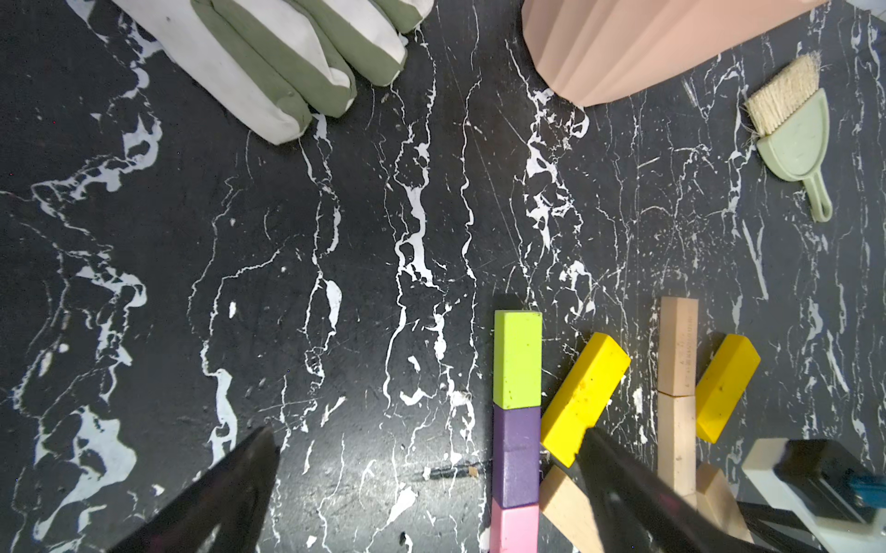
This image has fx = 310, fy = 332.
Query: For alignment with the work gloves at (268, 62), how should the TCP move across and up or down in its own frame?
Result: The gripper should go 94 millimetres to the left and 107 millimetres up.
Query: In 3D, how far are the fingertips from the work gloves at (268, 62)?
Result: Estimated at 204 millimetres.
